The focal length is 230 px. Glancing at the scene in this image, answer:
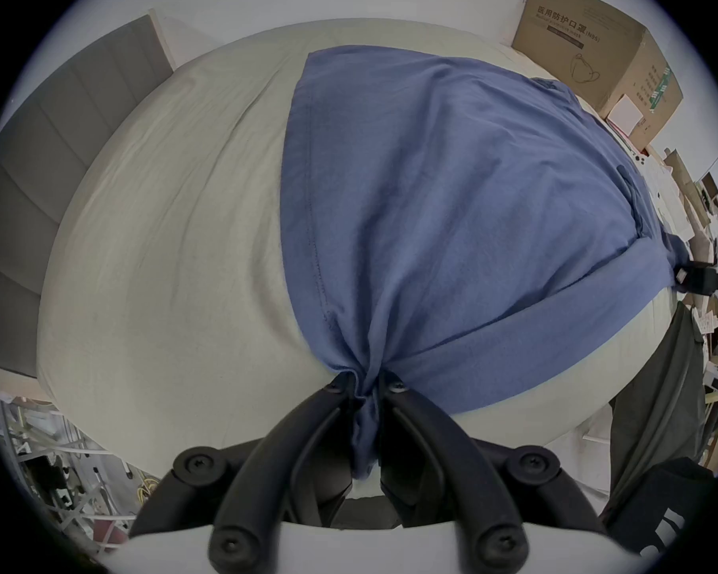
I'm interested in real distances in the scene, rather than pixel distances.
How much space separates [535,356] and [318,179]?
17.5cm

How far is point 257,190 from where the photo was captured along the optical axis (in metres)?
0.133

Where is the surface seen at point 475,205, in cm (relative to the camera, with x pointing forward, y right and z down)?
(12.5, 7.3, -5.1)

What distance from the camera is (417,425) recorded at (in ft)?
0.207

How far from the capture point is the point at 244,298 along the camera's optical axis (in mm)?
117

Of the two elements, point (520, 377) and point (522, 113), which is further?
point (522, 113)

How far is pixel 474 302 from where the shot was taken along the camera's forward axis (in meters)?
0.111

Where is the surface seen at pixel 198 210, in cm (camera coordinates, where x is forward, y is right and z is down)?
(13.1, -11.6, -5.5)

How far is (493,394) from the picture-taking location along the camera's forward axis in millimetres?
103

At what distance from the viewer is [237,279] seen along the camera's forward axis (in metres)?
0.119

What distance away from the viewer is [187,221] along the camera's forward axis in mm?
129

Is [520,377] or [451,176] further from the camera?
[451,176]

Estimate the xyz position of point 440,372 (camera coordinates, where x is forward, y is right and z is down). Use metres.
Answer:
(0.105, 0.041, 0.044)

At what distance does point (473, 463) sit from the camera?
4.4 cm

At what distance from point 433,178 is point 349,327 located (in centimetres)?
10.6

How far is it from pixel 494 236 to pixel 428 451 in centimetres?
12.0

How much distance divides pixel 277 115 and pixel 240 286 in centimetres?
16.2

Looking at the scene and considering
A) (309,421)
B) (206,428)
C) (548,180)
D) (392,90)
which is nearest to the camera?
(309,421)

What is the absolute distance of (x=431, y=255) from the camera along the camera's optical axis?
117 mm

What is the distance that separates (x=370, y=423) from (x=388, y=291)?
0.212 ft

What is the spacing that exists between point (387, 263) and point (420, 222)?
3.1 cm

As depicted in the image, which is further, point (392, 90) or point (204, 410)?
point (392, 90)

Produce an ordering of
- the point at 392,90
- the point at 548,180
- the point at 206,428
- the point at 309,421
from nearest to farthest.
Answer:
the point at 309,421 < the point at 206,428 < the point at 548,180 < the point at 392,90
